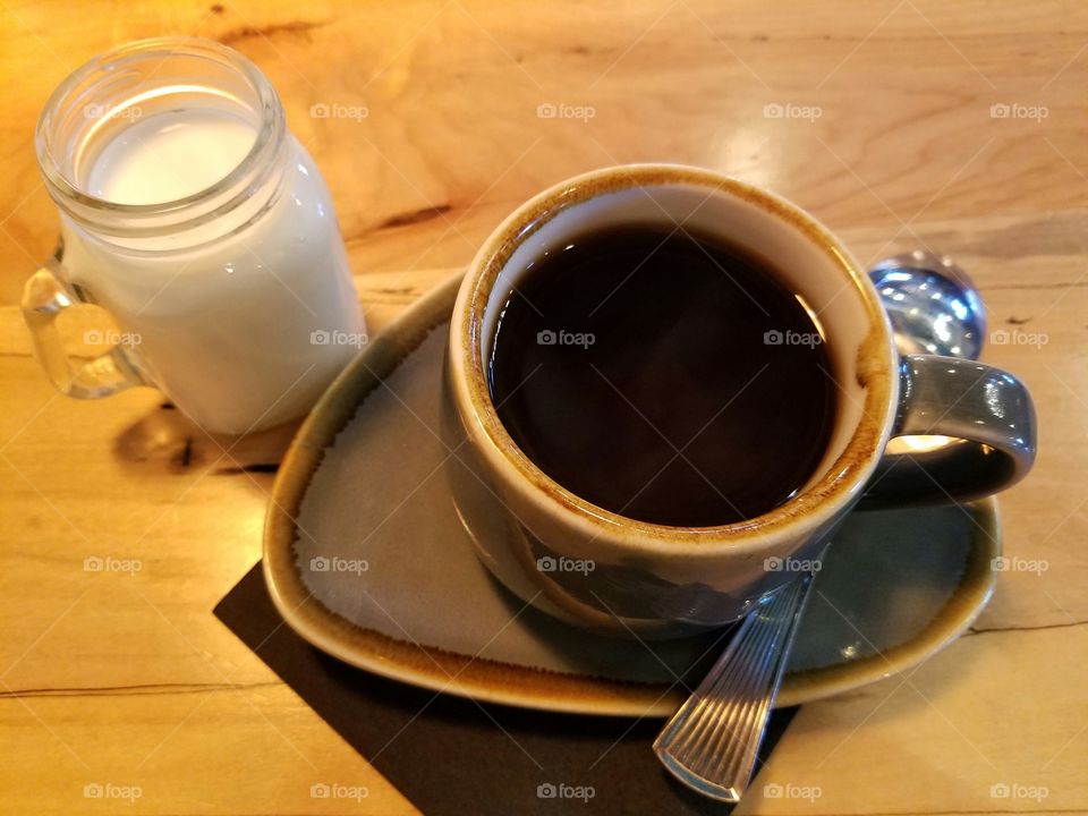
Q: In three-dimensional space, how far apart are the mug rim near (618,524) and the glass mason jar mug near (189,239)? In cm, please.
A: 11.1
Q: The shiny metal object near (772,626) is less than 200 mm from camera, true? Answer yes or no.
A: No
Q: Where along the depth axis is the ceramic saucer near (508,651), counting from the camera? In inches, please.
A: 9.7
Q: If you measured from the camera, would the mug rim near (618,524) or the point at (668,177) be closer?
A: mug rim near (618,524)
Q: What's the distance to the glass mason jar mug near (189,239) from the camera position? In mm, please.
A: 242
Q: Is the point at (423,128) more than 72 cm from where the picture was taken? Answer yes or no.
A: No
